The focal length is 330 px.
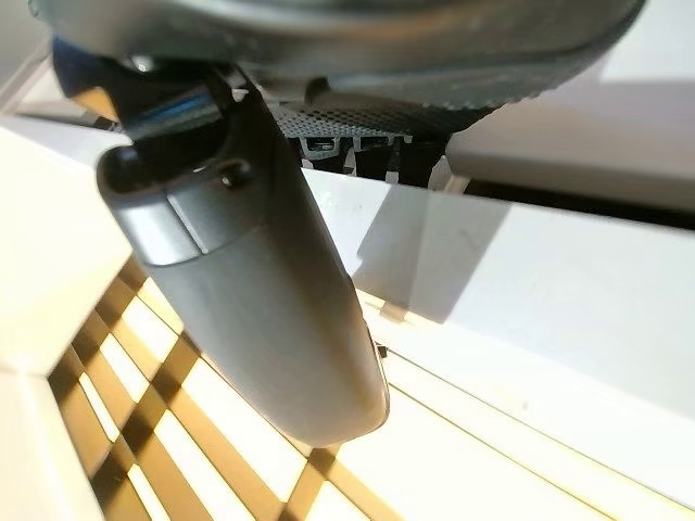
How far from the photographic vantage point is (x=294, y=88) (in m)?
0.057

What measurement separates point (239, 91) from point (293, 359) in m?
0.056

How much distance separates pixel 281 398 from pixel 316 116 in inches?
2.75

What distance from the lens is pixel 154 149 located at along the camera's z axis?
0.178ft

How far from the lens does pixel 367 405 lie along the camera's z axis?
3.90 inches

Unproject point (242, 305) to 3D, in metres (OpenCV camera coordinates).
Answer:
(-0.020, 0.007, 0.065)

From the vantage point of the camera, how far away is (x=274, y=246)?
0.200 feet

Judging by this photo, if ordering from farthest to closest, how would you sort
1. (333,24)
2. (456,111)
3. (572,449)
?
1. (572,449)
2. (456,111)
3. (333,24)

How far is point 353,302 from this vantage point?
0.271 feet

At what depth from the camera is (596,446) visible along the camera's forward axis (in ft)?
0.304

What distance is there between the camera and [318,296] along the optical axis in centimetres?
7.1

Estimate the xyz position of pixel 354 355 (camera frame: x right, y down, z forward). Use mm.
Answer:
(3, 22, 85)

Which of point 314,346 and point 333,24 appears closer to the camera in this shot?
point 333,24

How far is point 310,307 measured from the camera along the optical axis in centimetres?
7.0

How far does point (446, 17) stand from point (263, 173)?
3.5cm

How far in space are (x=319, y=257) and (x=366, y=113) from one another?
3.5 centimetres

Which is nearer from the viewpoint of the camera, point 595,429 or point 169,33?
point 169,33

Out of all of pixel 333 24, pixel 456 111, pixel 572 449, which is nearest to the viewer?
pixel 333 24

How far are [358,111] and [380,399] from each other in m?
0.088

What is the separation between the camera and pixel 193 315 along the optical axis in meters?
0.067

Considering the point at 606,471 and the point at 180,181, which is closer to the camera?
the point at 180,181

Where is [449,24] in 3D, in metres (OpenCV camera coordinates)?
(0.014, -0.033, 0.043)

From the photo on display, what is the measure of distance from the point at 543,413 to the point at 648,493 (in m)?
0.031
